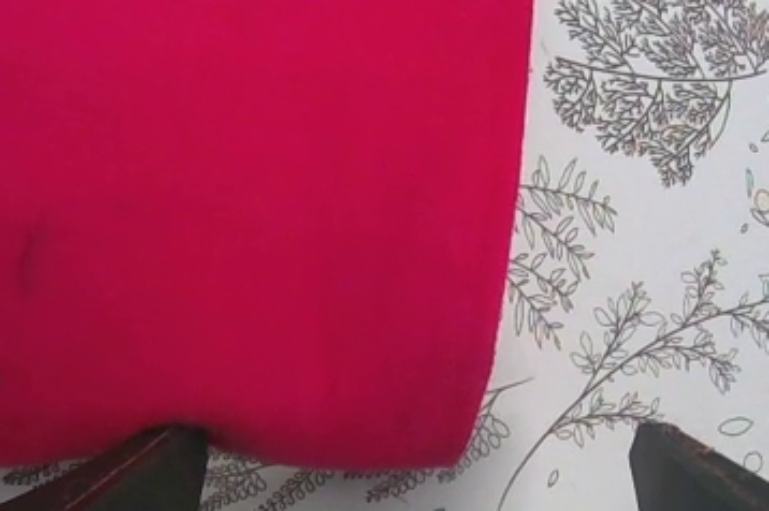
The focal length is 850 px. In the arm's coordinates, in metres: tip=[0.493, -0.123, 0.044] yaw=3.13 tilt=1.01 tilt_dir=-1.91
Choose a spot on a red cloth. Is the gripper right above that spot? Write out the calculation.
Red cloth: at (136, 106)
Spot straight below the gripper: (386, 436)
Error right in the image ≈ -0.048 m
Error up in the image ≈ 0.054 m
Image right, in the arm's axes = (cos(yaw), sin(yaw)) = (cos(3.13), sin(3.13)) = (-1.000, 0.012)
Image up, in the arm's axes = (-sin(yaw), cos(yaw)) = (-0.012, -1.000)
Move = error right × image right + error up × image up = -0.048 × (-1.000, 0.012) + 0.054 × (-0.012, -1.000) = (0.047, -0.055) m
Goal = tip + move = (0.493, -0.123) + (0.047, -0.055) = (0.540, -0.178) m
Distance to move = √(0.047² + (-0.055)²) = 0.072 m
Lined up (within 0.02 m)? 0.072 ≥ 0.02, so no
